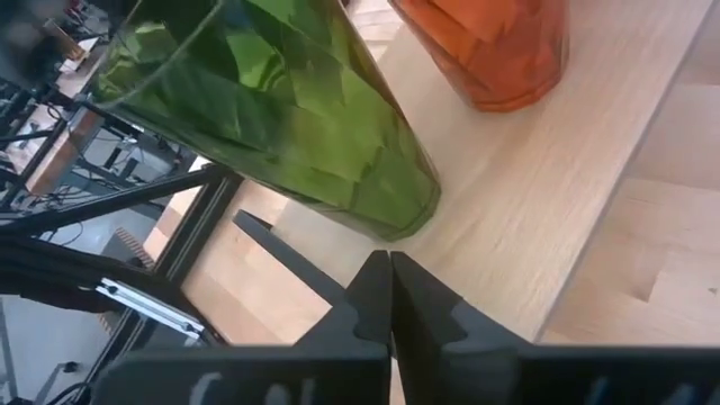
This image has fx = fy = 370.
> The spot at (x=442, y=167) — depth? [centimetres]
Approx. 23.3 centimetres
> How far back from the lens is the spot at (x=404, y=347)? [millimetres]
Approx. 85 millimetres
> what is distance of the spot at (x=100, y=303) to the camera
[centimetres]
Approx. 54.2 centimetres
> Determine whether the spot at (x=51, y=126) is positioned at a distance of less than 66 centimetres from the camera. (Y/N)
N
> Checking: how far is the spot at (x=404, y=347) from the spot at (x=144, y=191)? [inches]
Approx. 20.9 inches
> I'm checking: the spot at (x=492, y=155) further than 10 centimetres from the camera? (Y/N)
Y
